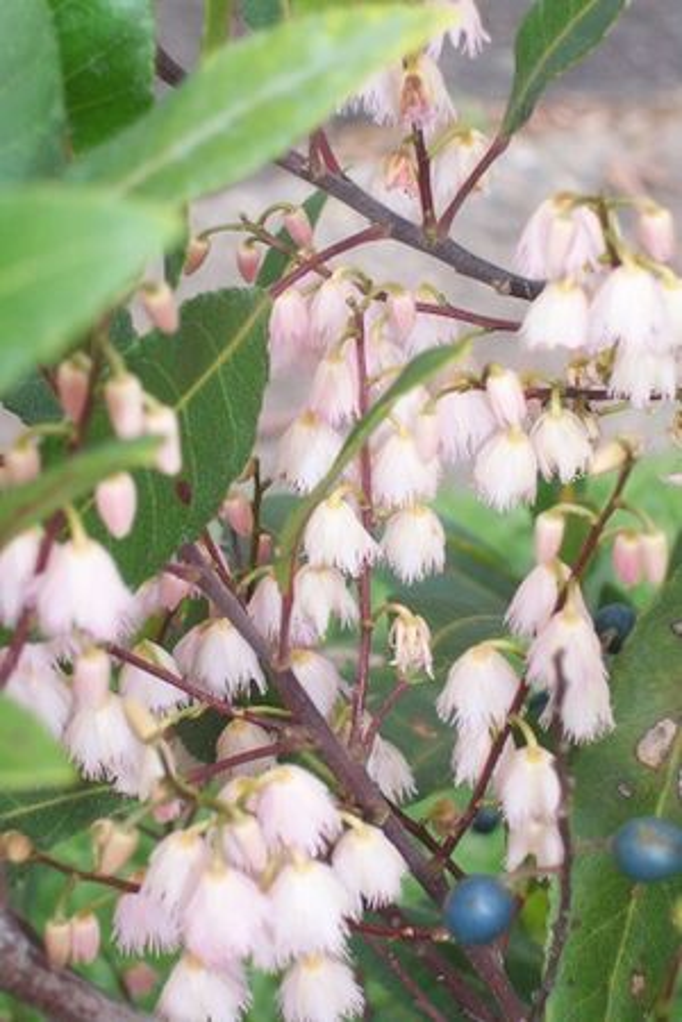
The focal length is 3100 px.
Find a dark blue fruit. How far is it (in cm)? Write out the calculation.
Location: (478, 909)
Opposite edges: (458, 939), (498, 882)
Size in the image = √((498 − 458)² + (939 − 882)²) = 70 px
Physical size ≈ 1.1 cm
Depth = focal length × physical size / size in the image = 3100 × 1.1 / 70 = 48.7 cm
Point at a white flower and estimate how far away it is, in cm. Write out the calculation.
Location: (82, 591)
Opposite edges: (60, 546), (105, 641)
Size in the image = √((105 − 60)² + (641 − 546)²) = 105 px
Physical size ≈ 1.6 cm
Depth = focal length × physical size / size in the image = 3100 × 1.6 / 105 = 47.2 cm
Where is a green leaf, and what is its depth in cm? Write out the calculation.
Location: (205, 419)
Opposite edges: (139, 582), (235, 291)
Size in the image = √((235 − 139)² + (582 − 291)²) = 306 px
Physical size ≈ 5.1 cm
Depth = focal length × physical size / size in the image = 3100 × 5.1 / 306 = 51.7 cm
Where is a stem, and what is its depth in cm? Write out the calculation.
Location: (364, 568)
Opposite edges: (355, 746), (360, 314)
Size in the image = √((360 − 355)² + (746 − 314)²) = 432 px
Physical size ≈ 7.7 cm
Depth = focal length × physical size / size in the image = 3100 × 7.7 / 432 = 55.3 cm
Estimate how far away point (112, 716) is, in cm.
51.3
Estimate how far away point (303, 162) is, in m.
0.563
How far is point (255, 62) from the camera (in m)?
0.402
